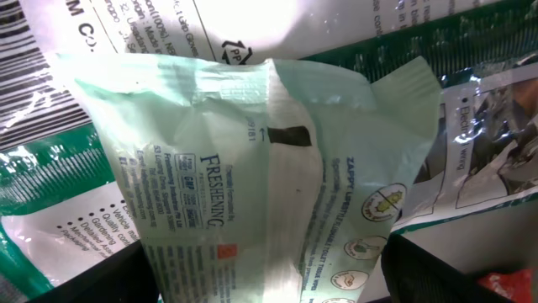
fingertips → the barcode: 8.0 centimeters
